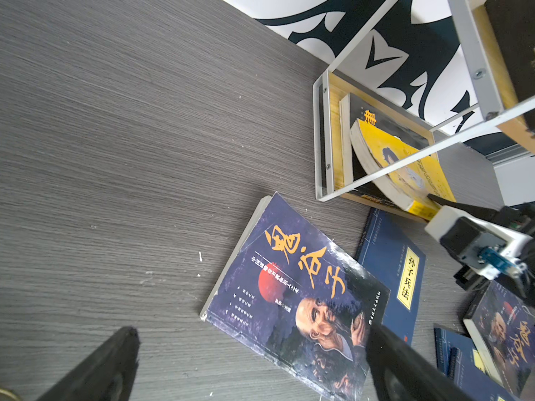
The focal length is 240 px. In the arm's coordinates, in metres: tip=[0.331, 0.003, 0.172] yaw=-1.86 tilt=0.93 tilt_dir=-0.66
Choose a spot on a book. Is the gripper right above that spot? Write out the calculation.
Book: pixel (296, 299)
Spot straight below the gripper: (175, 320)
Offset right in the image ≈ 0.130 m
Offset up in the image ≈ 0.019 m
Image right, in the arm's axes = (cos(yaw), sin(yaw)) = (cos(-1.86), sin(-1.86)) = (-0.285, -0.958)
Image up, in the arm's axes = (-sin(yaw), cos(yaw)) = (0.958, -0.285)
Move = offset right · image right + offset up · image up = 0.130 · (-0.285, -0.958) + 0.019 · (0.958, -0.285) = (-0.019, -0.130) m
New position = tip + move = (0.331, 0.003) + (-0.019, -0.130) = (0.312, -0.127) m
Distance to move = √((-0.019)² + (-0.130)²) = 0.131 m
Lined up (within 0.02 m)? 0.131 ≥ 0.02, so no
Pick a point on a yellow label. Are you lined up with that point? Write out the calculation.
Yellow label: pixel (408, 281)
Spot straight below the gripper: (175, 320)
Offset right in the image ≈ 0.355 m
Offset up in the image ≈ 0.046 m
Image right, in the arm's axes = (cos(yaw), sin(yaw)) = (cos(-1.86), sin(-1.86)) = (-0.285, -0.958)
Image up, in the arm's axes = (-sin(yaw), cos(yaw)) = (0.958, -0.285)
Move = offset right · image right + offset up · image up = 0.355 · (-0.285, -0.958) + 0.046 · (0.958, -0.285) = (-0.057, -0.353) m
New position = tip + move = (0.331, 0.003) + (-0.057, -0.353) = (0.274, -0.350) m
Distance to move = √((-0.057)² + (-0.353)²) = 0.358 m
Lined up (within 0.02 m)? 0.358 ≥ 0.02, so no
